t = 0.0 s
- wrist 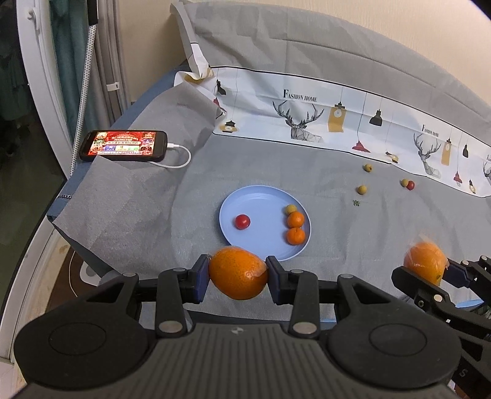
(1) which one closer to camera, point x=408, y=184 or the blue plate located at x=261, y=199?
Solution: That would be the blue plate located at x=261, y=199.
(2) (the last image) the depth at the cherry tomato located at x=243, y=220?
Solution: Roughly 46.6cm from the viewpoint.
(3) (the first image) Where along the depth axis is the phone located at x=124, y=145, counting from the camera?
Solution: The camera is 36.0cm from the phone located at x=124, y=145.
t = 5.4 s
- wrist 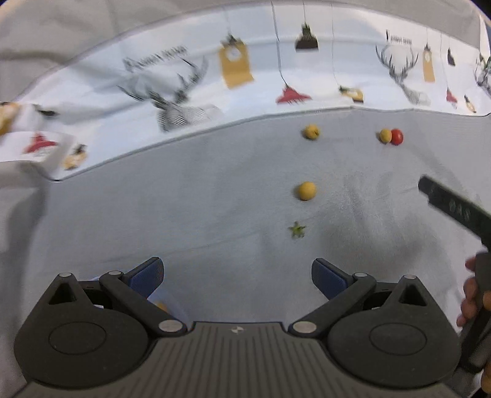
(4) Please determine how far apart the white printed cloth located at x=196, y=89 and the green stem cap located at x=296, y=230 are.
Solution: Looks like 35.2cm.
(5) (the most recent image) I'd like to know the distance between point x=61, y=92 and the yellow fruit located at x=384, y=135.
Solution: roughly 66.4cm
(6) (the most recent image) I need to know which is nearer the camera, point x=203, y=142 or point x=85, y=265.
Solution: Point x=85, y=265, I think.
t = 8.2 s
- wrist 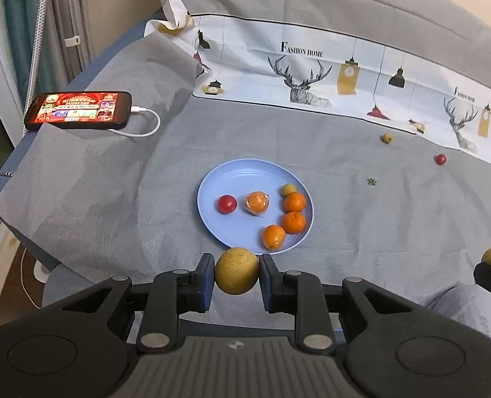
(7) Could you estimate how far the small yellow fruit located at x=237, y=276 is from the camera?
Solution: 12.6cm, roughly.
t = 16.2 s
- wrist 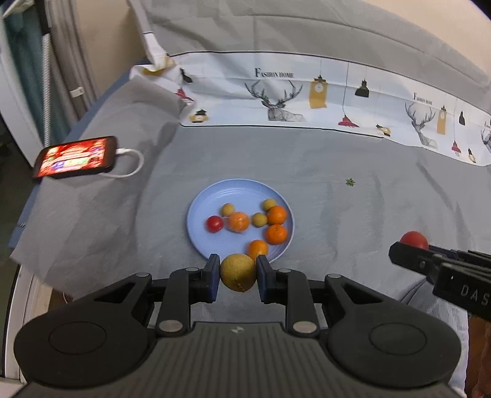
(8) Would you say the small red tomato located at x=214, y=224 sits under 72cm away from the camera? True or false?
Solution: True.
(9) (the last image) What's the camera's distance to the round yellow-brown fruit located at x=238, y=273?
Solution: It's about 12.7cm away.
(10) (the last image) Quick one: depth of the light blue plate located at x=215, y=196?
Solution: I'd estimate 46.5cm.
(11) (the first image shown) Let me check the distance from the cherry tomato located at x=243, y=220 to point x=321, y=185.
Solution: The distance is about 27.0cm.
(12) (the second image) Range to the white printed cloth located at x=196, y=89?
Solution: Depth: 43.2cm.
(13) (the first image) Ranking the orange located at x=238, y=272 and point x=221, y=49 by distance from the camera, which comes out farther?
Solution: point x=221, y=49
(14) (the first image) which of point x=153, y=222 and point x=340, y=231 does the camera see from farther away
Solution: The more distant is point x=340, y=231.
